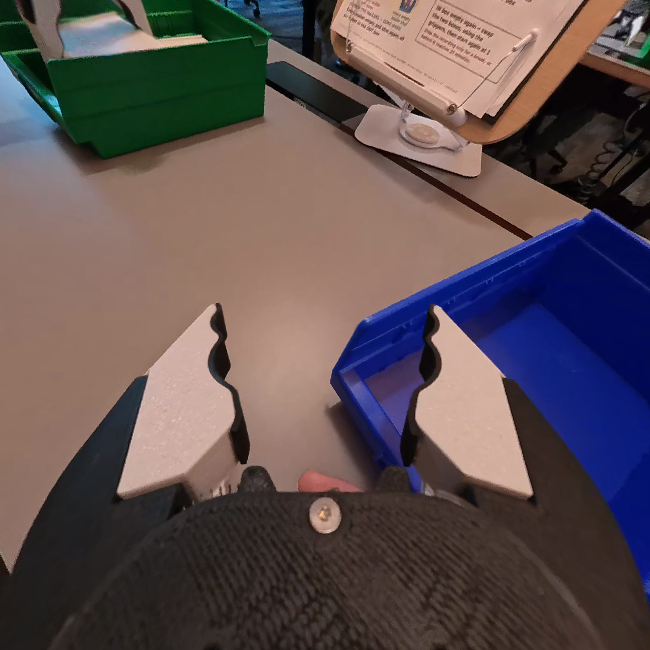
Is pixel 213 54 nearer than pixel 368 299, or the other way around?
pixel 368 299

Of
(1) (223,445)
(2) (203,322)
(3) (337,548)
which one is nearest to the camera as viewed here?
(3) (337,548)

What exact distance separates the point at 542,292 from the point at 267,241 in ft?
1.08

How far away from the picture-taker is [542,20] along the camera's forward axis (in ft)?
0.93

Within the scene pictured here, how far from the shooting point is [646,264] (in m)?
0.24

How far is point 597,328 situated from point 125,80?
0.59 meters

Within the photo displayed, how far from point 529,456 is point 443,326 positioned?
54 millimetres

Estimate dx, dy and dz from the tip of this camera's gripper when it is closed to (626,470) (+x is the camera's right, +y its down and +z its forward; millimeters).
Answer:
(263, 141, 86)

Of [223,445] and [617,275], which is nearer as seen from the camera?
[223,445]

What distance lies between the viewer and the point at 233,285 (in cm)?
28.8

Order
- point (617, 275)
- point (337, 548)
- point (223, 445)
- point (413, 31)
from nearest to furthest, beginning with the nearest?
1. point (337, 548)
2. point (223, 445)
3. point (617, 275)
4. point (413, 31)

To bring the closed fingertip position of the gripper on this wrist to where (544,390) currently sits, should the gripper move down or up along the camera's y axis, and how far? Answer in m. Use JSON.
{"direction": "down", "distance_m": 0.079}

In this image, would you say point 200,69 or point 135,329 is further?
point 200,69

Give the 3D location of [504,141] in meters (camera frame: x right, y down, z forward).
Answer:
(1.190, -1.217, 1.803)

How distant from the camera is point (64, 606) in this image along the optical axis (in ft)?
0.14

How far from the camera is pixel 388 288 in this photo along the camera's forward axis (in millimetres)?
313

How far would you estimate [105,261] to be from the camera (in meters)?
0.28

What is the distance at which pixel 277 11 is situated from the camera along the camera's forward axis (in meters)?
3.08

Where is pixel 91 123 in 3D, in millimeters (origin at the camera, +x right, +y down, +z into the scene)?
(-277, -239, 323)

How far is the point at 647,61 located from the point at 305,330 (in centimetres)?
173.7

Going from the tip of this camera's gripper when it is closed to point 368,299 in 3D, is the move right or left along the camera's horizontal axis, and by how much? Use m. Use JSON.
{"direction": "right", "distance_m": 0.048}

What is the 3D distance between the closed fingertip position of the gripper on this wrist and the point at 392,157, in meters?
0.42

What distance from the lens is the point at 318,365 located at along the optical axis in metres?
0.25

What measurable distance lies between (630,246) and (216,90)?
1.735ft

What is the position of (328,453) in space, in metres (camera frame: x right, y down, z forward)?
(0.003, 0.103, 0.218)

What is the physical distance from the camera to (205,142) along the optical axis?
16.22 inches

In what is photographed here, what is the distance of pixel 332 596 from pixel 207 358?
71mm
